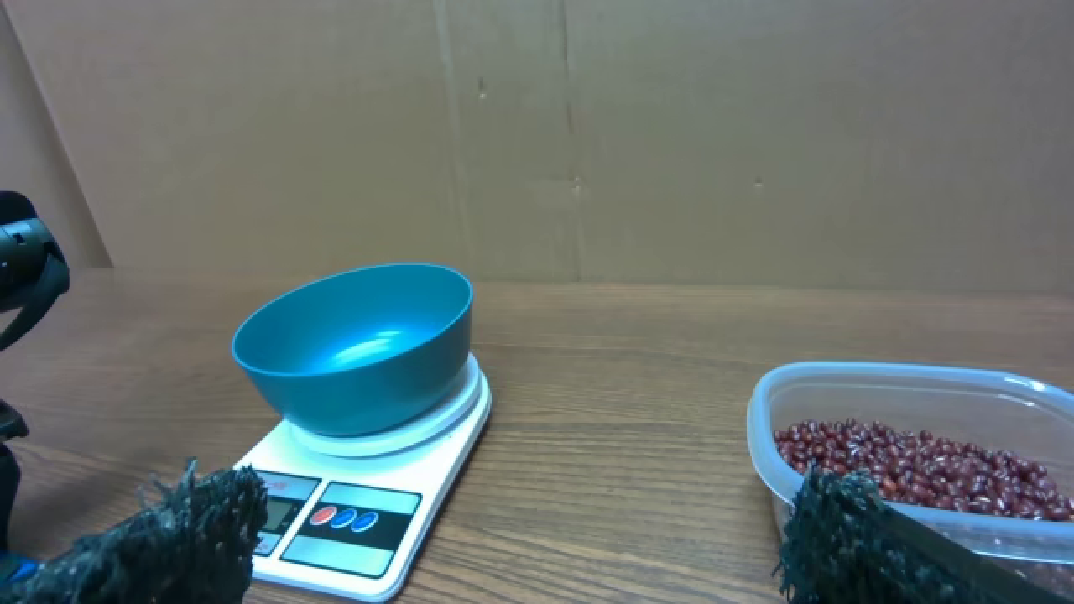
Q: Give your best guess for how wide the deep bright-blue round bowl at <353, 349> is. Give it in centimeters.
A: Approximately 13.7cm.
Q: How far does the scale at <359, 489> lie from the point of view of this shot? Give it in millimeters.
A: That's 340mm.
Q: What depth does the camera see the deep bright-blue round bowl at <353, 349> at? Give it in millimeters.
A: 457mm from the camera.
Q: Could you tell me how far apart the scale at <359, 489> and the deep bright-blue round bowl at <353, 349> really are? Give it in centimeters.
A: Estimated: 14.6cm.
